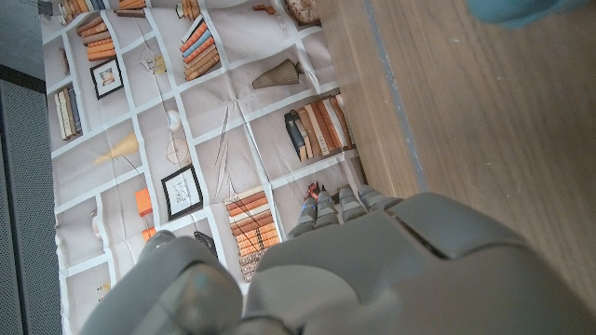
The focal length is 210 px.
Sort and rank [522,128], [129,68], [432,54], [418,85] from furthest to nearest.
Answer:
[129,68]
[418,85]
[432,54]
[522,128]

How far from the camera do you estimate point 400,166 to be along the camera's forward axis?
0.933 feet

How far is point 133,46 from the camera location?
2.041 feet

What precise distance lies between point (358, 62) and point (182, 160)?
466mm

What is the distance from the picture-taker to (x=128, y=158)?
57.0cm

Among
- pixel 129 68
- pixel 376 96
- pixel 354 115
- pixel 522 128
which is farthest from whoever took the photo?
pixel 129 68

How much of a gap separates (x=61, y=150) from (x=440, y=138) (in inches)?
36.31

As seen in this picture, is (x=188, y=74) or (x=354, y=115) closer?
(x=354, y=115)

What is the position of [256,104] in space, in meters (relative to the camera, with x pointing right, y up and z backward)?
(-0.095, 0.161, -0.531)

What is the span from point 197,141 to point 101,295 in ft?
1.439

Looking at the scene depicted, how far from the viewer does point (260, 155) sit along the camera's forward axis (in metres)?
0.509

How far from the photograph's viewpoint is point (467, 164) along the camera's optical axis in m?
0.164

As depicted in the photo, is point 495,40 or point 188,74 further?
point 188,74

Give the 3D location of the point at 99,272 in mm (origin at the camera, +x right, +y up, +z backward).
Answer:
(-507, -238, -540)

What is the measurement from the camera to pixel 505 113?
0.124 metres

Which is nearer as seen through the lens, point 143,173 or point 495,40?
point 495,40

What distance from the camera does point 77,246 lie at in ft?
1.839

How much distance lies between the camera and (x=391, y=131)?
0.933 ft

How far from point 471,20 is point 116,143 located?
759 millimetres

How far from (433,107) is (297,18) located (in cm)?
50.8

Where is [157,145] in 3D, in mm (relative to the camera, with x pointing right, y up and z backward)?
(-366, 68, -559)

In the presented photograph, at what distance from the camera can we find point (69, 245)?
0.565 m

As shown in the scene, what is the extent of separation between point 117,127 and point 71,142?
16.0 centimetres
